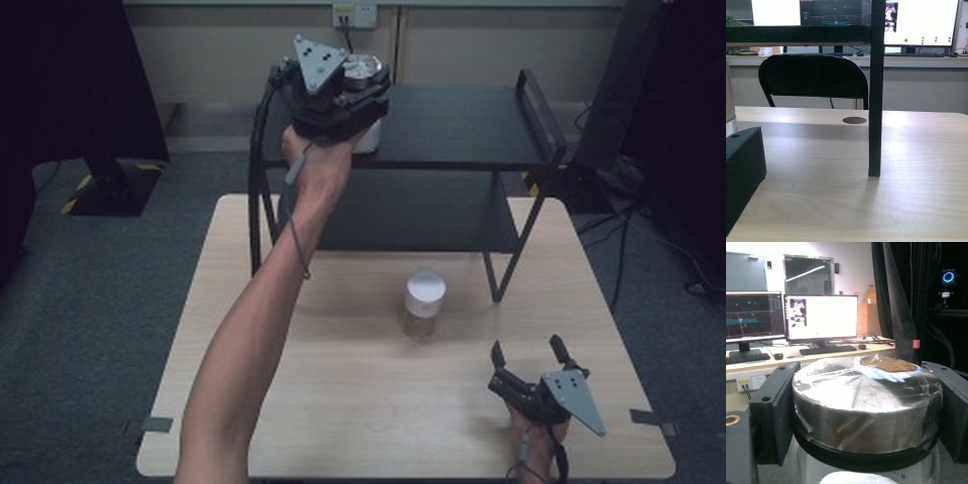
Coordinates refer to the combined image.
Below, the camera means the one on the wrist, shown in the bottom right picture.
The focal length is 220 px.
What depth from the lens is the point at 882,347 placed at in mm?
1826

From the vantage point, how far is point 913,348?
1.467m

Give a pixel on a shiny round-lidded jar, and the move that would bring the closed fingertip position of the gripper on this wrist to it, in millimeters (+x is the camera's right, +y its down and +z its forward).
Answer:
(867, 397), offset (1, 3, -44)

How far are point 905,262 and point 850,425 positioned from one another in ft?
4.976

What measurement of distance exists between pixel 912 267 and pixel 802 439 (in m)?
1.467

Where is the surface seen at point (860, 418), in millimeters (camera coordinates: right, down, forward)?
(4, 16, 64)

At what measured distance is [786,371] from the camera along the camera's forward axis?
9.1 centimetres

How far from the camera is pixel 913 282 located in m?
1.352

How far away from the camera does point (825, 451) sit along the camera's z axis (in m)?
0.069

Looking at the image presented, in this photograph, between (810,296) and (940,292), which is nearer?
(940,292)

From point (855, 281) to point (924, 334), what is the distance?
2.334 m

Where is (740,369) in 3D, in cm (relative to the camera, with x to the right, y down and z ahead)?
(-64.2, 4.0, 129.4)

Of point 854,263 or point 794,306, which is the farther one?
point 854,263

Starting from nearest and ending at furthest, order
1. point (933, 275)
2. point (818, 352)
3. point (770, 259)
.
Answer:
point (933, 275) < point (818, 352) < point (770, 259)

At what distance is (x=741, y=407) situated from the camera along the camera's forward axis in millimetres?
1305

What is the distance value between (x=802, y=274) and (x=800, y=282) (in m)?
0.116

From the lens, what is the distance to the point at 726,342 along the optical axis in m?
1.515

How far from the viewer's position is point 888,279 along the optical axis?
1.417 metres
